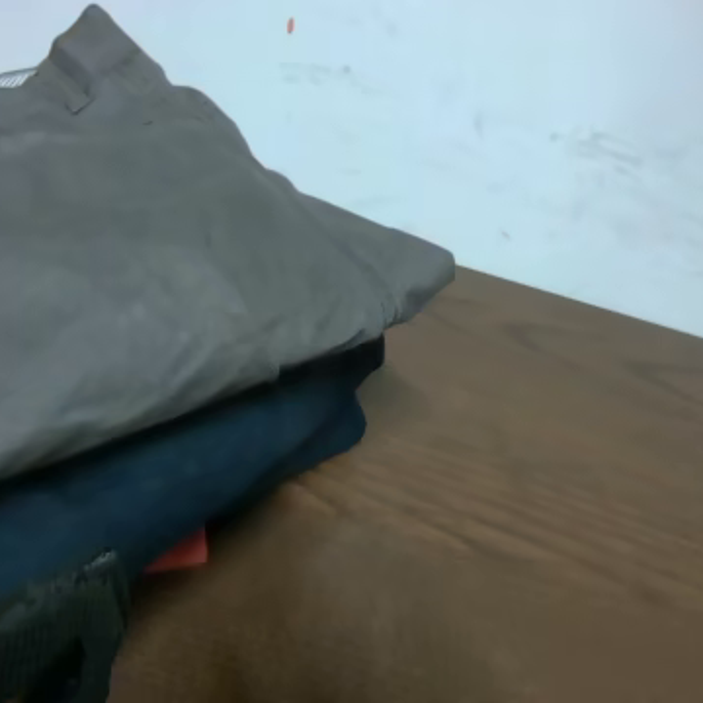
**Question:** What distance lies between the navy garment at 131,495 and the tips of the gripper? Round it.
**Answer:** around 14cm

**Question:** What is the current distance between the fingertips and the gray cloth at 69,272? Round it.
**Answer:** around 17cm

